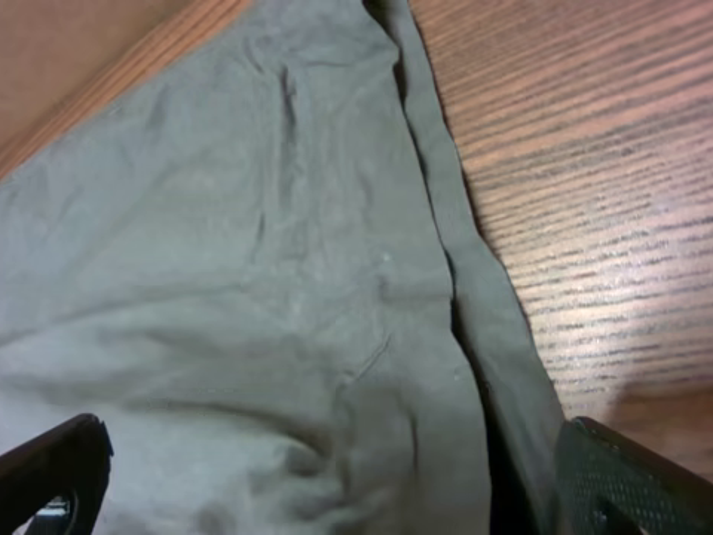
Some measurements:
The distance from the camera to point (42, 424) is 303 millimeters.
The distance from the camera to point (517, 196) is 169 millimeters.
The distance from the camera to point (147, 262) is 270 millimeters.
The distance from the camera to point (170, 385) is 247 millimeters.
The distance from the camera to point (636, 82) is 155 millimeters.
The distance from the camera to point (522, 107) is 172 millimeters.
